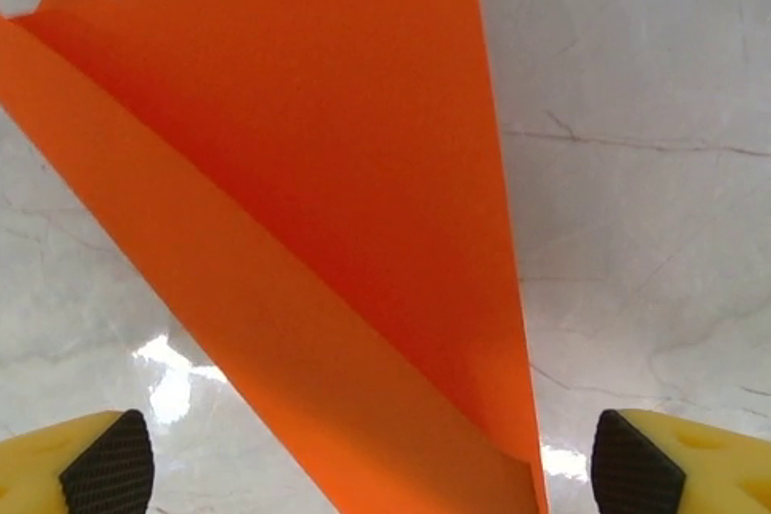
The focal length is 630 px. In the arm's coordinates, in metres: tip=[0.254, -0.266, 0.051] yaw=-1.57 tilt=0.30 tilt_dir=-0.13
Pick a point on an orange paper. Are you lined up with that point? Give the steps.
Orange paper: at (326, 206)
Where the gripper would land: (362, 361)
Offset right in the image ≈ -0.006 m
Offset up in the image ≈ 0.030 m
Image right, in the arm's axes = (cos(yaw), sin(yaw)) = (cos(-1.57), sin(-1.57)) = (0.001, -1.000)
Image up, in the arm's axes = (-sin(yaw), cos(yaw)) = (1.000, 0.001)
Move = offset right · image right + offset up · image up = -0.006 · (0.001, -1.000) + 0.030 · (1.000, 0.001) = (0.030, 0.006) m
Goal = tip + move = (0.254, -0.266) + (0.030, 0.006) = (0.284, -0.260) m
Distance to move = √(0.030² + 0.006²) = 0.031 m
Lined up (within 0.02 m)? 0.031 ≥ 0.02, so no
